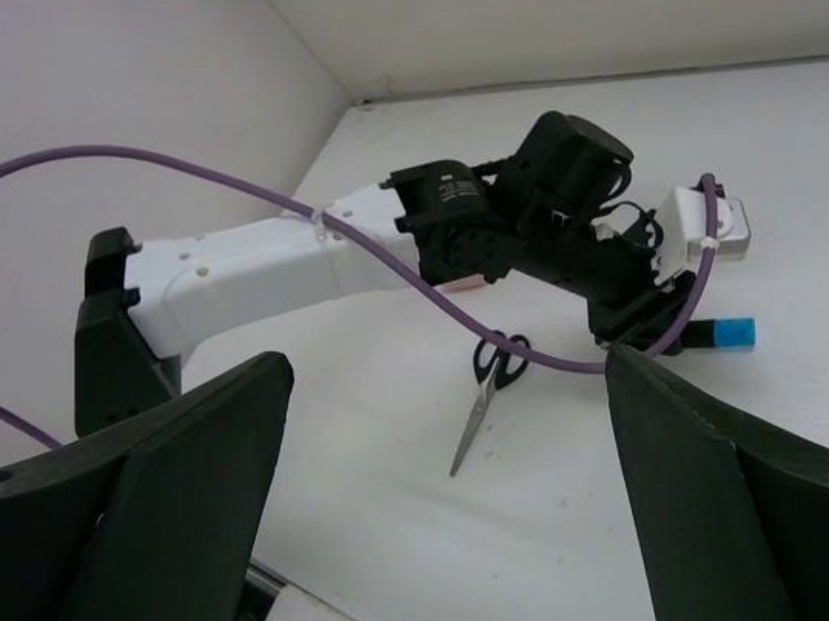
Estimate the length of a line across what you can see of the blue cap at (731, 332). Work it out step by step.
Physical size: about 3.3 cm
Endpoints: (714, 332), (755, 332)
Size in pixels = 755 - 714 = 41 px
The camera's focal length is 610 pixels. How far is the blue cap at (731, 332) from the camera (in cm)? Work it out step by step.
Distance = focal length * physical size / size in pixels = 610 * 3.3 / 41 = 49.1 cm
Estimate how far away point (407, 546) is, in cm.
57.2
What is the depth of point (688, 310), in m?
0.438
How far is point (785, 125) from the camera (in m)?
0.639
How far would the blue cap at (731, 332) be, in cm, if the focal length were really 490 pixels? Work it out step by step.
Distance = focal length * physical size / size in pixels = 490 * 3.3 / 41 = 39.4 cm
